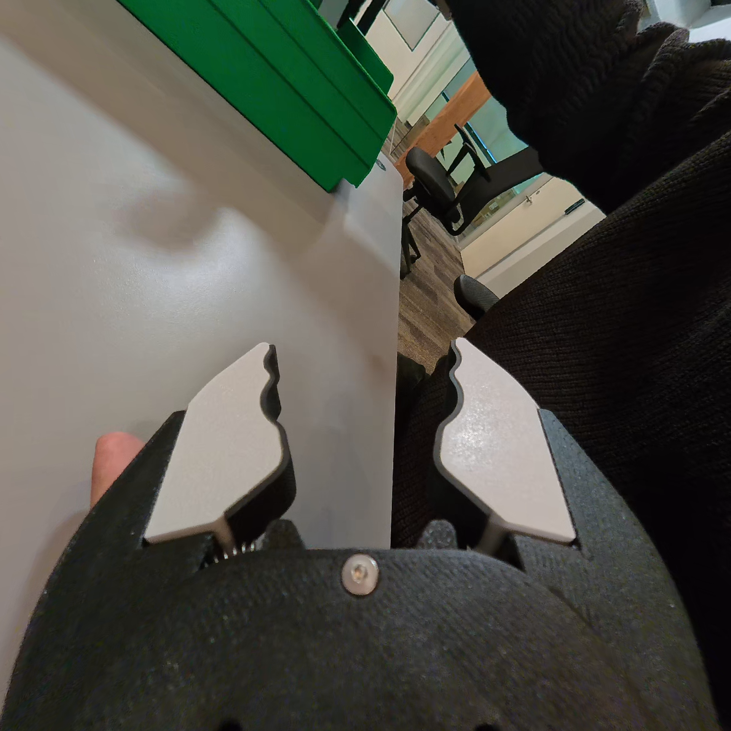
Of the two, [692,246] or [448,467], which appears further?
[692,246]

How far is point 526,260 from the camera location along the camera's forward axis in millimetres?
2777

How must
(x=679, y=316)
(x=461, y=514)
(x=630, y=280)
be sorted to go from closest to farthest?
1. (x=461, y=514)
2. (x=679, y=316)
3. (x=630, y=280)

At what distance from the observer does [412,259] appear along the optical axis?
2.469 m

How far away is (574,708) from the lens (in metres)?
0.037

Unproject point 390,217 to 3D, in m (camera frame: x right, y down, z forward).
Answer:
(0.037, -0.218, 0.451)

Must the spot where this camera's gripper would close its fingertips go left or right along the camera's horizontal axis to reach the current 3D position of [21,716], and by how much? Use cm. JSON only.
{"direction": "left", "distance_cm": 4.4}

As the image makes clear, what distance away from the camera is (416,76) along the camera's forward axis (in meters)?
4.748

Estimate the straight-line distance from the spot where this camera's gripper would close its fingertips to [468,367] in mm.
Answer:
54

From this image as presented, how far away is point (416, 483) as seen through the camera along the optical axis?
23.4 cm

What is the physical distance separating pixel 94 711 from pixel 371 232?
39.6 cm

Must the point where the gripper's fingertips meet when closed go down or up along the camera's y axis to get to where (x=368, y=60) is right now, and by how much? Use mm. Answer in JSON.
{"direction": "up", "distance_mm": 383}

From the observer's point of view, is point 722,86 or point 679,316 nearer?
point 679,316

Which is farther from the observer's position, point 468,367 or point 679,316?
point 679,316

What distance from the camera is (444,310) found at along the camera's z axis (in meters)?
2.521

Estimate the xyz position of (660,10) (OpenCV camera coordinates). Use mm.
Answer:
(2606, -3135, 2711)

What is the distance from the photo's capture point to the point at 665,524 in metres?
0.171

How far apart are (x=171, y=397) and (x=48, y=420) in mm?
37

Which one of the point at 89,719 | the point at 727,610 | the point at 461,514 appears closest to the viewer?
the point at 89,719

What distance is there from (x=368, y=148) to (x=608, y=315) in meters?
0.257

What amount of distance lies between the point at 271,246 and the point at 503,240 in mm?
3635

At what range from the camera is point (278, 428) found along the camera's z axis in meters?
0.082

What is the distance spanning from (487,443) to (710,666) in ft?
0.644

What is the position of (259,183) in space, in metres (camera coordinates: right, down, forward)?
(-0.089, -0.152, 0.256)

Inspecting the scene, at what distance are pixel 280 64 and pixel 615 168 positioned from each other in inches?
12.11

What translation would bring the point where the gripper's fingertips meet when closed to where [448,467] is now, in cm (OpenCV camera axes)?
(2.0, 3.4, -7.2)

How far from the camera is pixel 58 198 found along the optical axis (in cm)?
13.9
